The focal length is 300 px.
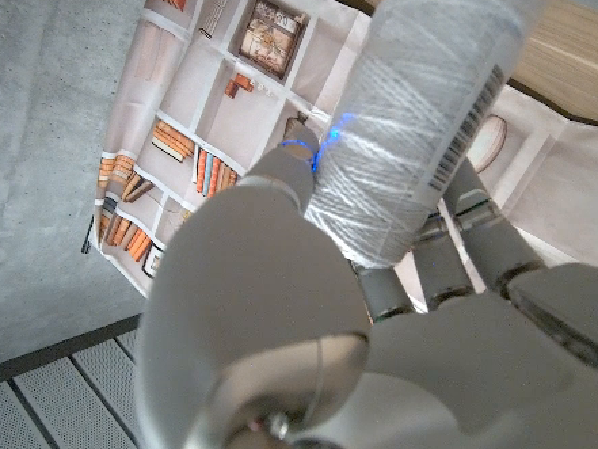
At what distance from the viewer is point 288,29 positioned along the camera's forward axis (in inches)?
26.55

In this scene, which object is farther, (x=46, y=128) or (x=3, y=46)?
(x=46, y=128)

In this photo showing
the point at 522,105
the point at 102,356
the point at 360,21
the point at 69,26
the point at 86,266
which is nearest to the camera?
the point at 522,105

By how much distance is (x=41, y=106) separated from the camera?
0.898 m

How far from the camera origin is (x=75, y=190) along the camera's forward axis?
1.095 m

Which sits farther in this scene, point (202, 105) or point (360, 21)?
point (202, 105)

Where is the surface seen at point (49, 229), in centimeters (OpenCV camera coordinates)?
(-84.9, 2.1, 109.7)

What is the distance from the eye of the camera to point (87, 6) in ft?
2.833

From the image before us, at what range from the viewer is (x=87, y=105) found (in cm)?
98.6

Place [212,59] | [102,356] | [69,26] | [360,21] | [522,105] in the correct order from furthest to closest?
1. [102,356]
2. [69,26]
3. [212,59]
4. [360,21]
5. [522,105]

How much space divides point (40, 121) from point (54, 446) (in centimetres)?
99.9

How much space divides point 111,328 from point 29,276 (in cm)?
54.3

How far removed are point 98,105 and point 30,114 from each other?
171 mm

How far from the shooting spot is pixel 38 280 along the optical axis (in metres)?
1.160

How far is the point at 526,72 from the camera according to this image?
1.489ft

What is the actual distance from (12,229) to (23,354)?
58.6 cm

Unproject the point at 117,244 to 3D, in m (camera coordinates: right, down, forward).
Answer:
(-0.550, 0.060, 0.960)

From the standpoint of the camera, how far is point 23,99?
865 mm

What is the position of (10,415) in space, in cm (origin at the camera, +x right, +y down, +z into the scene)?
(-100.3, 61.7, 110.2)

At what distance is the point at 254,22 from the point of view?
2.307 feet

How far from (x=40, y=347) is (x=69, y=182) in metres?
0.731

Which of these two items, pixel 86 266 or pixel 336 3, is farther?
pixel 86 266

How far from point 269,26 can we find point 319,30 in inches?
4.73
